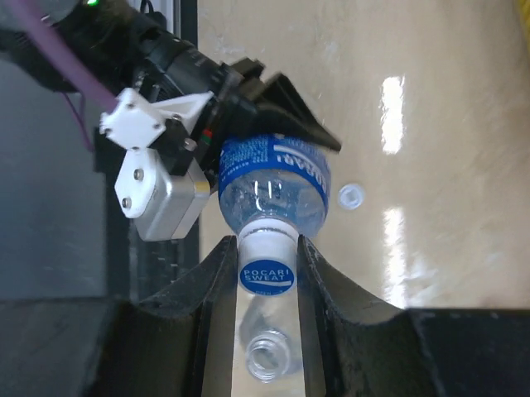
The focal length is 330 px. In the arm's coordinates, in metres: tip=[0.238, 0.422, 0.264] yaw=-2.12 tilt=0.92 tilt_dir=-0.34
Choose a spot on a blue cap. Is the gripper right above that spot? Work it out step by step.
Blue cap: at (267, 278)
Going straight down, the gripper lands at: (268, 242)
Error right in the picture ≈ 0.003 m
Error up in the picture ≈ -0.013 m
Picture right, in the arm's axes = (cos(yaw), sin(yaw)) = (cos(-2.12), sin(-2.12)) = (-0.522, -0.853)
Picture up, in the arm's axes = (-sin(yaw), cos(yaw)) = (0.853, -0.522)
Move = error right × picture right + error up × picture up = 0.003 × (-0.522, -0.853) + (-0.013) × (0.853, -0.522) = (-0.013, 0.004) m
Target = tip + move = (0.238, 0.422) + (-0.013, 0.004) = (0.225, 0.426) m
Length of the move = √((-0.013)² + 0.004²) = 0.014 m
Lined up (within 0.02 m)? 0.014 < 0.02, so yes
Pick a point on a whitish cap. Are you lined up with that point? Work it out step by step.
Whitish cap: at (351, 196)
Going straight down, the gripper lands at: (268, 242)
Error right in the picture ≈ 0.032 m
Error up in the picture ≈ 0.030 m
Picture right, in the arm's axes = (cos(yaw), sin(yaw)) = (cos(-2.12), sin(-2.12)) = (-0.522, -0.853)
Picture up, in the arm's axes = (-sin(yaw), cos(yaw)) = (0.853, -0.522)
Move = error right × picture right + error up × picture up = 0.032 × (-0.522, -0.853) + 0.030 × (0.853, -0.522) = (0.009, -0.043) m
Target = tip + move = (0.238, 0.422) + (0.009, -0.043) = (0.247, 0.379) m
Length of the move = √(0.009² + (-0.043)²) = 0.044 m
Lined up (within 0.02 m)? 0.044 ≥ 0.02, so no
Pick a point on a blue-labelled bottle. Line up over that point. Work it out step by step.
Blue-labelled bottle: at (274, 178)
Going straight down, the gripper lands at: (268, 242)
Error right in the picture ≈ -0.002 m
Error up in the picture ≈ 0.032 m
Picture right, in the arm's axes = (cos(yaw), sin(yaw)) = (cos(-2.12), sin(-2.12)) = (-0.522, -0.853)
Picture up, in the arm's axes = (-sin(yaw), cos(yaw)) = (0.853, -0.522)
Move = error right × picture right + error up × picture up = -0.002 × (-0.522, -0.853) + 0.032 × (0.853, -0.522) = (0.028, -0.015) m
Target = tip + move = (0.238, 0.422) + (0.028, -0.015) = (0.266, 0.407) m
Length of the move = √(0.028² + (-0.015)²) = 0.032 m
Lined up to begin with (within 0.02 m)? 0.032 ≥ 0.02, so no
